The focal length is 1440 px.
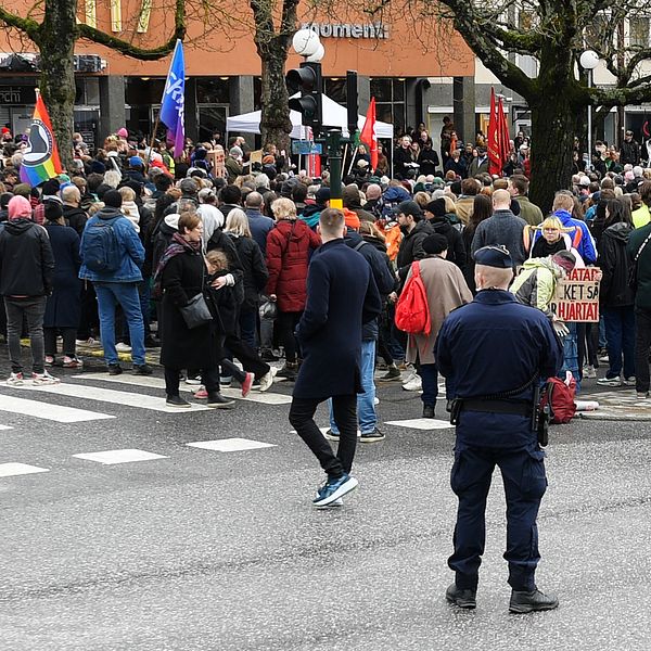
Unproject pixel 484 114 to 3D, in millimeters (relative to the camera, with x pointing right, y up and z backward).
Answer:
(6048, 8029, -54875)

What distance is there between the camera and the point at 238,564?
26.0 ft

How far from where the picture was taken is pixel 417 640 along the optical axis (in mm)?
6555

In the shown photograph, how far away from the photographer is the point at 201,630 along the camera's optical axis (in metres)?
6.70

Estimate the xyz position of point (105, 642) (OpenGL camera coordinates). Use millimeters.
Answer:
(-996, -1439, -6539)

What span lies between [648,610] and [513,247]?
7.87 m

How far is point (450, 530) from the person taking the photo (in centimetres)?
864

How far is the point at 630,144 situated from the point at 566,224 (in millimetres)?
30136

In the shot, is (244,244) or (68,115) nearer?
(244,244)

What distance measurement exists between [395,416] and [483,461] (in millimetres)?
6144

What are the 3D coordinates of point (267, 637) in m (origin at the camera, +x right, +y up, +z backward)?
(-0.27, -1.43, -6.59)

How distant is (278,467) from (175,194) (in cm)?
663

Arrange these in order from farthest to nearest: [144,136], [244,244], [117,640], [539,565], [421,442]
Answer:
[144,136], [244,244], [421,442], [539,565], [117,640]

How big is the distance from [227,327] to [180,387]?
5.05ft

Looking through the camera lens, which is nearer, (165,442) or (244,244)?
(165,442)

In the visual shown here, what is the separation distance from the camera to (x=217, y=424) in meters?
12.8

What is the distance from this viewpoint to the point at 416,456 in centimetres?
1118

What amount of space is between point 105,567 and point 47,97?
1821cm

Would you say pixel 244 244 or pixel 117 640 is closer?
pixel 117 640

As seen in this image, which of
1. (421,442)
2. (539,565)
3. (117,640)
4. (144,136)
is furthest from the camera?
(144,136)

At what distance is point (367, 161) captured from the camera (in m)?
27.6

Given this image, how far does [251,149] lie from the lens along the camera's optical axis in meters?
45.5

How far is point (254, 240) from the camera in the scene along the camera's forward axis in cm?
1502
